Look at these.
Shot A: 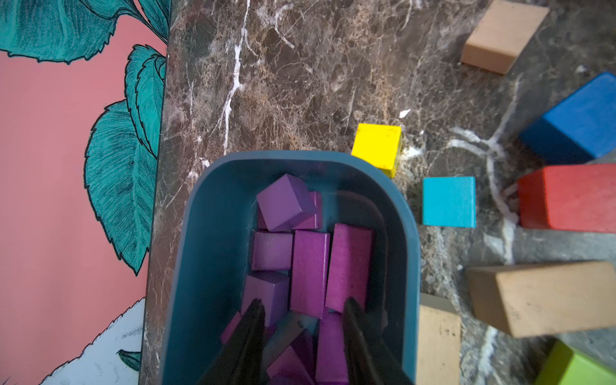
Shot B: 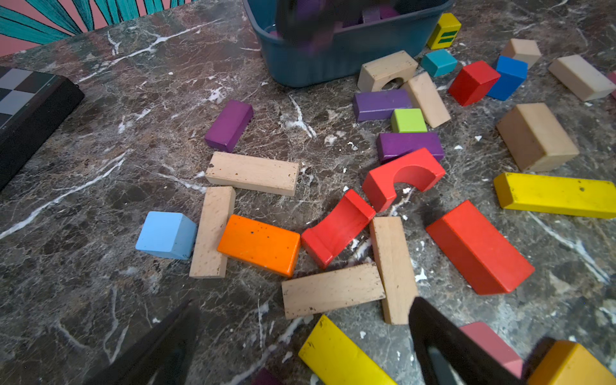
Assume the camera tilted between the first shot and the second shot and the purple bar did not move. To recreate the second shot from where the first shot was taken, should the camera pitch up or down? Down
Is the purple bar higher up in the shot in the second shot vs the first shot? Yes
